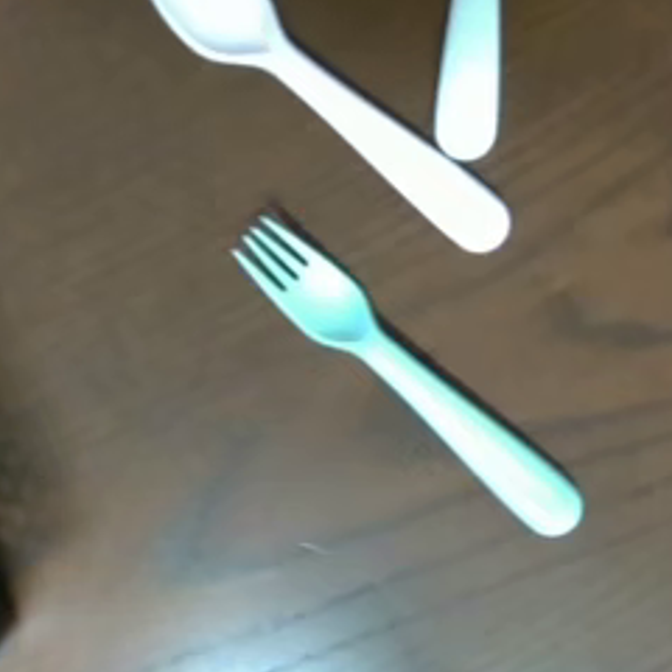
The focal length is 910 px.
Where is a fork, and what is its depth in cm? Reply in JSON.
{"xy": [323, 301], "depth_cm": 33.2}
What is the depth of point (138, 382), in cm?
33.9
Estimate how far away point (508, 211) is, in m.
0.335
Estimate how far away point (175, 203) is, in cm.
33.4
